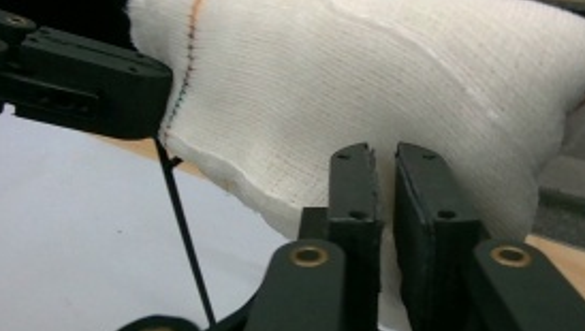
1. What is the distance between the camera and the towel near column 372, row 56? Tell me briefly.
11.6 centimetres or so.
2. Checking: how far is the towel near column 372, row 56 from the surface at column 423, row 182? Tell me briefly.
Roughly 4.5 centimetres in a straight line.
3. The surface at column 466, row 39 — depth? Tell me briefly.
Somewhere near 10.8 centimetres.
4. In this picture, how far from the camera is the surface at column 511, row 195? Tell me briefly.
9.7 centimetres or so.
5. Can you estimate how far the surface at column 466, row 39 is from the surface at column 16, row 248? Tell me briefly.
roughly 46.9 centimetres
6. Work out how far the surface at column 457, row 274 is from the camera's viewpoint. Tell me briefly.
Its depth is about 7.3 centimetres.
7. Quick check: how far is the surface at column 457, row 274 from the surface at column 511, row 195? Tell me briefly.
3.3 centimetres or so.
